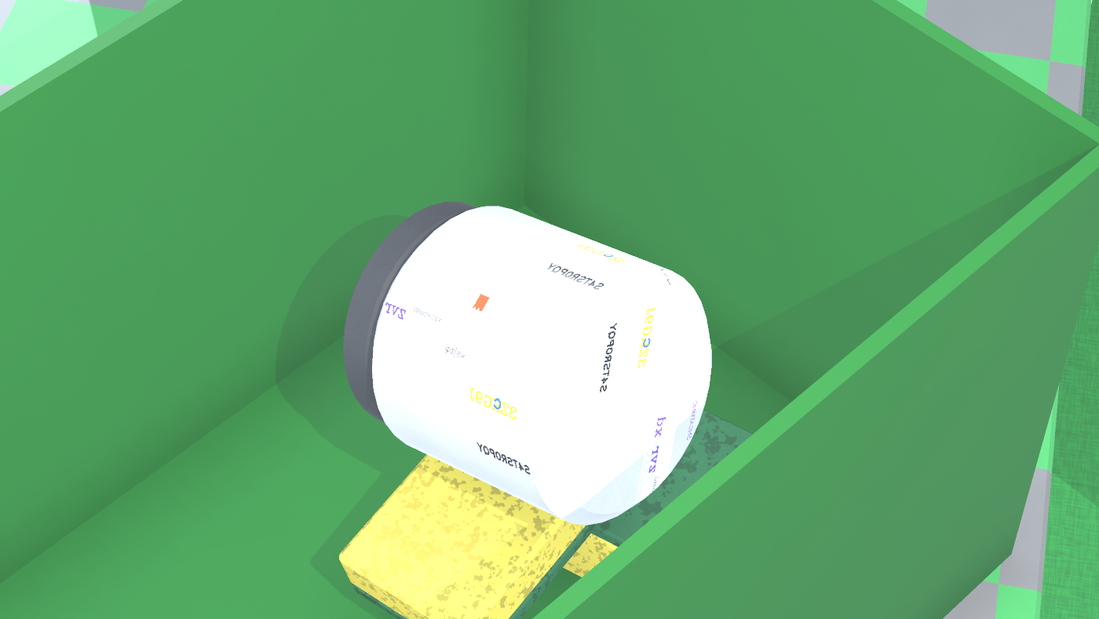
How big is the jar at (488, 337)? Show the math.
Real span ≈ 12.4 cm
Endpoints: (359, 280), (694, 429)
Apparent span = √((694 − 359)² + (429 − 280)²) = 367 px
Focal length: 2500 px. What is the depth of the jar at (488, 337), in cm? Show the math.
Distance = focal length × real span / apparent span = 2500 × 12.4 / 367 = 84.5 cm
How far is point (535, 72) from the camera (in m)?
0.990
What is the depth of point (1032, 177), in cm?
80.9
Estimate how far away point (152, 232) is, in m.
0.870
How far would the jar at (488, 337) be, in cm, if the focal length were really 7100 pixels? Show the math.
Distance = focal length × real span / apparent span = 7100 × 12.4 / 367 = 239.9 cm
